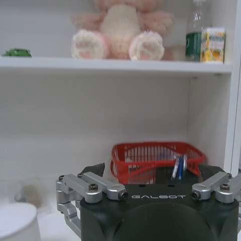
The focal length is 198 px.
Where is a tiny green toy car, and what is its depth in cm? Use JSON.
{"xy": [17, 52], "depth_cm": 39.3}
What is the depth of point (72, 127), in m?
0.62
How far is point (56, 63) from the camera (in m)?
0.36
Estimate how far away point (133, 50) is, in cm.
40.5
